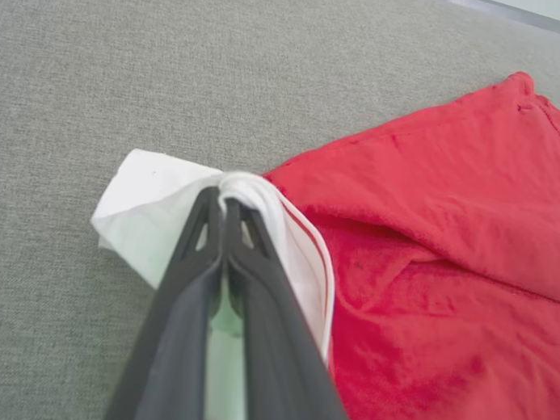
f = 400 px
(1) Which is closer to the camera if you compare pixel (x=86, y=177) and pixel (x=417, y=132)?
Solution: Pixel (x=86, y=177)
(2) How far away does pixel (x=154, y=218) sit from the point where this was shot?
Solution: 12.4 centimetres
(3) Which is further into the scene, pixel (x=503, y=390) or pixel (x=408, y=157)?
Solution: Pixel (x=408, y=157)
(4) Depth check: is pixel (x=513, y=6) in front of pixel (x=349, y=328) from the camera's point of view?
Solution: No
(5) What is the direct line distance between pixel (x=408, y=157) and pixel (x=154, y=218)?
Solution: 17.4 centimetres
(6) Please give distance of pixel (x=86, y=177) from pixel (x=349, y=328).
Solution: 13.4 centimetres
